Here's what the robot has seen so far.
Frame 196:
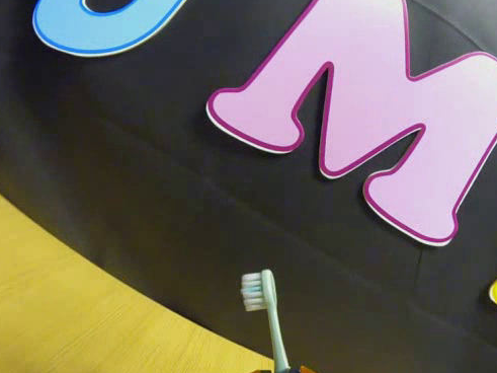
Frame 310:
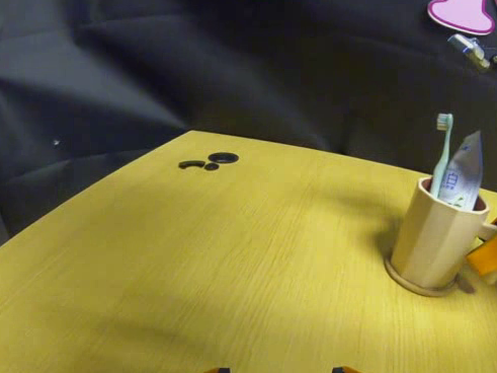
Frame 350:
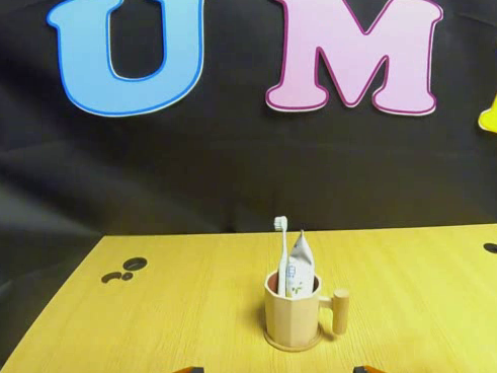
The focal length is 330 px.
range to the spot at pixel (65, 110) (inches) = 23.1
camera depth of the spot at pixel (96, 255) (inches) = 27.4
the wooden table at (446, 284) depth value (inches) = 20.4
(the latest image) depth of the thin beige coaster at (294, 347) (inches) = 16.1
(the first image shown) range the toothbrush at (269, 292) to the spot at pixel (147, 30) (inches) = 15.7
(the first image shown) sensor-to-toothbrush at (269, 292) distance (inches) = 6.3
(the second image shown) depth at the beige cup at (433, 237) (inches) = 10.2
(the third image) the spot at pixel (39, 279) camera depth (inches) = 27.0
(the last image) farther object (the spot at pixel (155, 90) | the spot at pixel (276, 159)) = spot at pixel (276, 159)
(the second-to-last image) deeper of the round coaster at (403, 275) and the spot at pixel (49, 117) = spot at pixel (49, 117)
